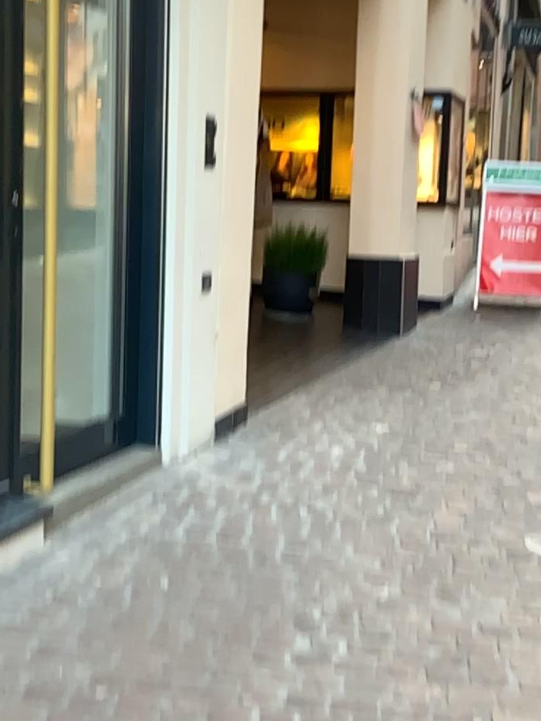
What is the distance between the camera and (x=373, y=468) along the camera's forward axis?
4.78 metres

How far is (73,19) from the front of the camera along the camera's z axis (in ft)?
13.1

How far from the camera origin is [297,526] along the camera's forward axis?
4.08m

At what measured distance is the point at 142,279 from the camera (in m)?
4.77

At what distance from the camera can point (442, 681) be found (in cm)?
295

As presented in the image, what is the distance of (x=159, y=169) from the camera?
4.77 meters

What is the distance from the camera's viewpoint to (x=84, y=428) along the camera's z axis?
4.55 metres

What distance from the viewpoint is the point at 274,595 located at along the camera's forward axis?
3.45 metres

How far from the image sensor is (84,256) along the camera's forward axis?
4479 millimetres
